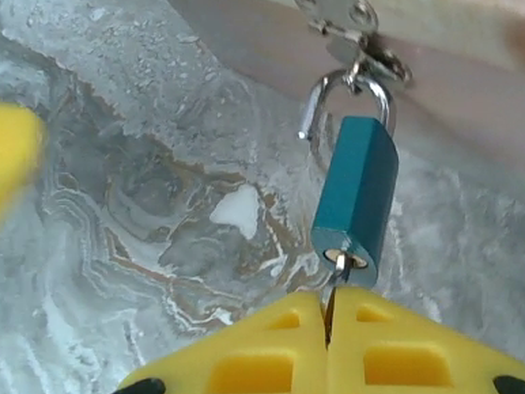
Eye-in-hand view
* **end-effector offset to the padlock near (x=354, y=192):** 0 cm right, 2 cm up, 1 cm forward
